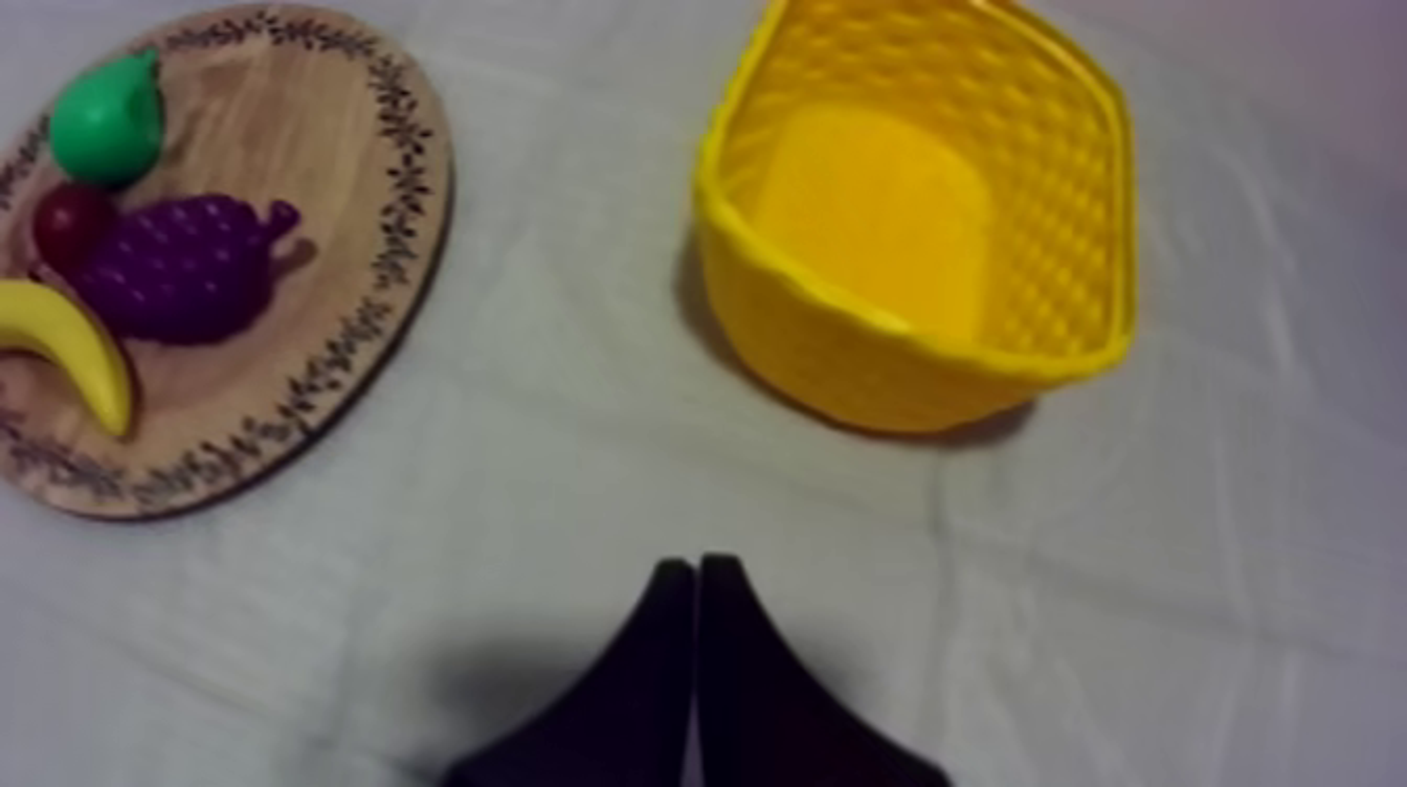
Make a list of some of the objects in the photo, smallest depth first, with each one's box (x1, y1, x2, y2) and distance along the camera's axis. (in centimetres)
1. yellow toy banana: [0, 280, 132, 437], 27.4 cm
2. purple toy grapes: [67, 195, 299, 345], 29.2 cm
3. red toy fruit: [31, 182, 117, 272], 29.4 cm
4. green toy fruit: [48, 48, 163, 186], 31.2 cm
5. round wooden board: [0, 4, 452, 519], 37.6 cm
6. yellow plastic basket: [695, 0, 1135, 433], 42.5 cm

